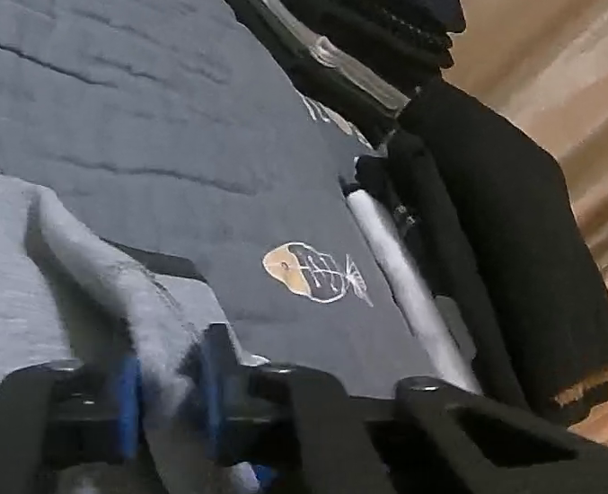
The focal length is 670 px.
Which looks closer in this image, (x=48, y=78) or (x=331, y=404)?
(x=331, y=404)

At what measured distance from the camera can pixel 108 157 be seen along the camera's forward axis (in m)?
0.409

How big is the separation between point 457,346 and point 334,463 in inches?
22.02

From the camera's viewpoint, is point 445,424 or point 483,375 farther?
point 483,375

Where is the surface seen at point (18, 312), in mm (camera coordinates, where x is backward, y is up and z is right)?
(-161, -18, -72)

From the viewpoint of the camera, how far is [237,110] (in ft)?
2.008

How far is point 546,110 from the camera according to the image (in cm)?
160.3

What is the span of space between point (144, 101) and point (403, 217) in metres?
0.296

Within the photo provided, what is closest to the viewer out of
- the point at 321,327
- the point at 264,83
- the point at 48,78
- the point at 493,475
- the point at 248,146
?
the point at 493,475

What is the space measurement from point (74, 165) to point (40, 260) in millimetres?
219

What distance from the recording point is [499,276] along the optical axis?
0.619m

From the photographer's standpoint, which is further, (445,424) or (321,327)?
(321,327)

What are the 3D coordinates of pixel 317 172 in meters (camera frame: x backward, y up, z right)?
(-0.681, 0.075, 0.014)

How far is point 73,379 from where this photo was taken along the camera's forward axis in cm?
10.6

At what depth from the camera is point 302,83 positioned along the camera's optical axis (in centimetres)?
81.2

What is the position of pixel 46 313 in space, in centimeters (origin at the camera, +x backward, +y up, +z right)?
(-16.3, -1.8, -6.5)

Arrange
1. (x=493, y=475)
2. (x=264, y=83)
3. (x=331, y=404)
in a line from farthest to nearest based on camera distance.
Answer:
(x=264, y=83) → (x=331, y=404) → (x=493, y=475)

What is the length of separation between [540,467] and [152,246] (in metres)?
0.338

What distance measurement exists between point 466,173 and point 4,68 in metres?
0.442

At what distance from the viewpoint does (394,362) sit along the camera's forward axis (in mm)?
551

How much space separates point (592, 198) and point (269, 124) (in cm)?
112.3

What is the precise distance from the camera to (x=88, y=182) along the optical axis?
37.6 cm

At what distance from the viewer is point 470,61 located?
5.721 feet
